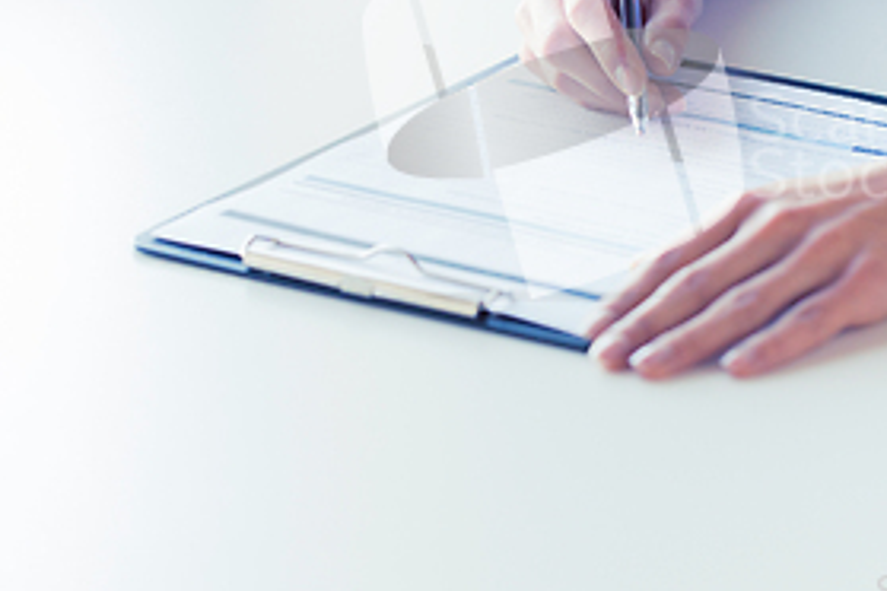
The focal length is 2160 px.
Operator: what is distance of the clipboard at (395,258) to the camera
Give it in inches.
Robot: 33.6 inches
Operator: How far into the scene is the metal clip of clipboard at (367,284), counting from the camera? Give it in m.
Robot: 0.841 metres
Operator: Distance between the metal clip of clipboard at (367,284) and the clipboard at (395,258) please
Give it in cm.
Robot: 1.8 centimetres
